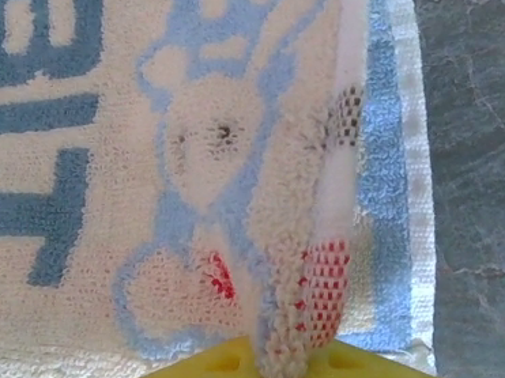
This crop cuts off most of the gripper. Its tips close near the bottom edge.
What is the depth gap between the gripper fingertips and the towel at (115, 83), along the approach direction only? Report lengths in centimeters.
6.2cm
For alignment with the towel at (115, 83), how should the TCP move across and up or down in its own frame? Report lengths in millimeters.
Left by 44mm / up by 31mm
